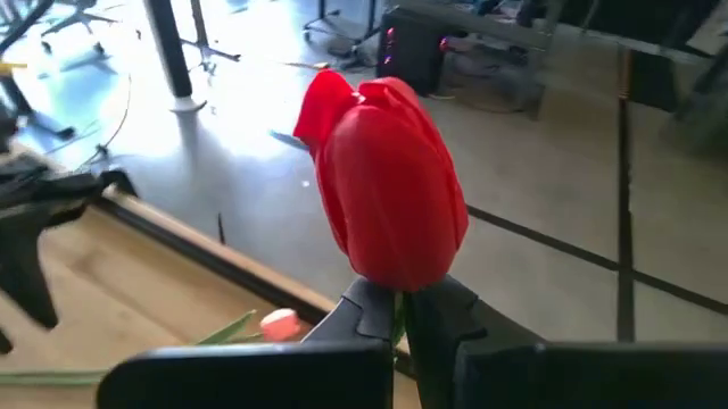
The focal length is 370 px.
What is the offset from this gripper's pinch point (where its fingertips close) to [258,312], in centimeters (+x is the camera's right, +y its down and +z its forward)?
(-16.3, 12.8, 39.0)

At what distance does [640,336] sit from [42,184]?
6.276 feet

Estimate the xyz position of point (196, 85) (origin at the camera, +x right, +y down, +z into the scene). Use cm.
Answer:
(-125.7, -85.5, 263.8)

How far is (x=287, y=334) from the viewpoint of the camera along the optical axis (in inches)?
17.99

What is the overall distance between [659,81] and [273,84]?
3619mm

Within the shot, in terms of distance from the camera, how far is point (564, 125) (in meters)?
2.739

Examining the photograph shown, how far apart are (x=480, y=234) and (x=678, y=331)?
89.4cm

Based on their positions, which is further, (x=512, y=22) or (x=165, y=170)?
(x=512, y=22)

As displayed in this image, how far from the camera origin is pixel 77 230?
568mm

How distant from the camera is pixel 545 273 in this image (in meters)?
1.700

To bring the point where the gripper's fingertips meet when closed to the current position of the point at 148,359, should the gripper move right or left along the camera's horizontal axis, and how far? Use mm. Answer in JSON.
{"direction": "left", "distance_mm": 31}

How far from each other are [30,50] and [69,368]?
347.3 centimetres

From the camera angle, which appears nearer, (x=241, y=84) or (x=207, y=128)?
(x=207, y=128)

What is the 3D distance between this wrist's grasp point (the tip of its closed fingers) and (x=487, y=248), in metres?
1.767

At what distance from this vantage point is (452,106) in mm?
2800

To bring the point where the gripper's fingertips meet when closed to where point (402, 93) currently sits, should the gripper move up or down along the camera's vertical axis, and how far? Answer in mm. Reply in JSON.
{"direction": "up", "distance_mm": 42}

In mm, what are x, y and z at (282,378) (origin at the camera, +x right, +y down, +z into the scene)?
(-8, 17, 35)

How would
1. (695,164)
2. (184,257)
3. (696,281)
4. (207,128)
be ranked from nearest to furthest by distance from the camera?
(184,257)
(696,281)
(207,128)
(695,164)

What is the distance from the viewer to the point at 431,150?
0.076 meters

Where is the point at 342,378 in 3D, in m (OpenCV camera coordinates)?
(-0.003, 0.017, 0.035)

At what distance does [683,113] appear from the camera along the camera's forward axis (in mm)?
3026

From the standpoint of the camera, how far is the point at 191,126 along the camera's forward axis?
2279 millimetres

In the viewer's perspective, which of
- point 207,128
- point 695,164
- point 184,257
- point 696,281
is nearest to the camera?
point 184,257

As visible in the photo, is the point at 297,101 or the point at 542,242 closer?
the point at 542,242

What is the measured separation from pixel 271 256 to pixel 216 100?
1440mm

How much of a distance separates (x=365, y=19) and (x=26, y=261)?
385.7 centimetres

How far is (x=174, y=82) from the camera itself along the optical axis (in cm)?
232.4
